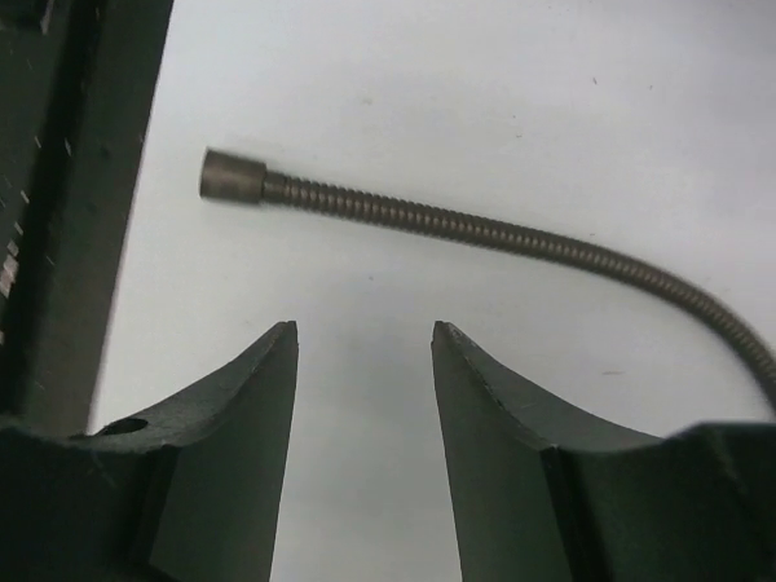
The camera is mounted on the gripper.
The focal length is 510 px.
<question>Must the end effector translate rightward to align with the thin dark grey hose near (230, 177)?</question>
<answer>No.</answer>
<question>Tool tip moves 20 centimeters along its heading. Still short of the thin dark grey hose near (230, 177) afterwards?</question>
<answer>No.</answer>
